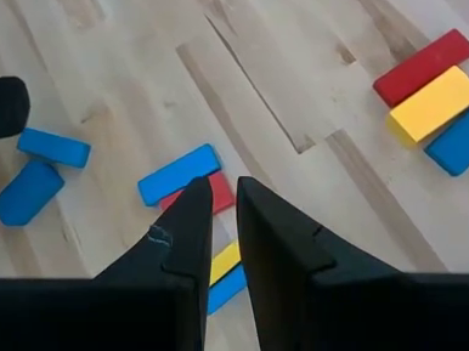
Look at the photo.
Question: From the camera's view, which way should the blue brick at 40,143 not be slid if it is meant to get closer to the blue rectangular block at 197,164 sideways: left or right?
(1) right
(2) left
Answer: 2

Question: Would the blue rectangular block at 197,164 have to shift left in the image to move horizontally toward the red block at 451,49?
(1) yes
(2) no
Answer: 2

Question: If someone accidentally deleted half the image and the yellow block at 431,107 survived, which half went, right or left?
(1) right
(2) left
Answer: 2

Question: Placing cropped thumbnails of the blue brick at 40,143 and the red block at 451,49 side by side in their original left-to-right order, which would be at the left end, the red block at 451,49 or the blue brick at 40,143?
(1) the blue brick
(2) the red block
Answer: 1

